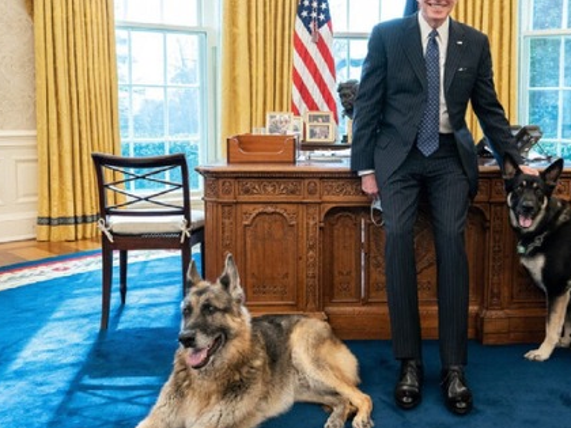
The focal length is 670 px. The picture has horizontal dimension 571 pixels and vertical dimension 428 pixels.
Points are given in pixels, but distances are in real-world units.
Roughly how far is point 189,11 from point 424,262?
4.52 meters

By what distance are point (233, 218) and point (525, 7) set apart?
477cm

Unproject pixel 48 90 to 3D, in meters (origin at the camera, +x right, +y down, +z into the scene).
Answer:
(-1.99, -1.05, 5.88)

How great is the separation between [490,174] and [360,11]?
4255 millimetres

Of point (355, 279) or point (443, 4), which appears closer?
point (443, 4)

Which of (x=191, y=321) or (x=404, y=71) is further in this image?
(x=404, y=71)

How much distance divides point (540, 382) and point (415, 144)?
111cm

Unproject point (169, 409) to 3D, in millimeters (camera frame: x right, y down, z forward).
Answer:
(-365, 625, 2194)

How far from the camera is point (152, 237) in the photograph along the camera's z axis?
347 cm

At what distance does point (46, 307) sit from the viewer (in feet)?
13.0

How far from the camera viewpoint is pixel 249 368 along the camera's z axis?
2.28m

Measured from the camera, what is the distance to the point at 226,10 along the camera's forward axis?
6379 mm

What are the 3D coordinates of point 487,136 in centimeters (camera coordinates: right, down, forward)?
(92, -35, 293)

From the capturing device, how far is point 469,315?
3210 mm

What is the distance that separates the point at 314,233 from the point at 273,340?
81 cm

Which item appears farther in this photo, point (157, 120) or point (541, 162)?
point (157, 120)

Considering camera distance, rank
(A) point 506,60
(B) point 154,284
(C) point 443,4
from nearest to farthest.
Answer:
1. (C) point 443,4
2. (B) point 154,284
3. (A) point 506,60

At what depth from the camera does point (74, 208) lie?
6.06 metres

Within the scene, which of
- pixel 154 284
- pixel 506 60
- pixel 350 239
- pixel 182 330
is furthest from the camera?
pixel 506 60

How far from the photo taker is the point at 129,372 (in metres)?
2.95

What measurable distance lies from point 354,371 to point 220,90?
457 cm

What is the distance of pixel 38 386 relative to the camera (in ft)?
9.30

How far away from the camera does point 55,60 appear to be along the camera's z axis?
19.3ft
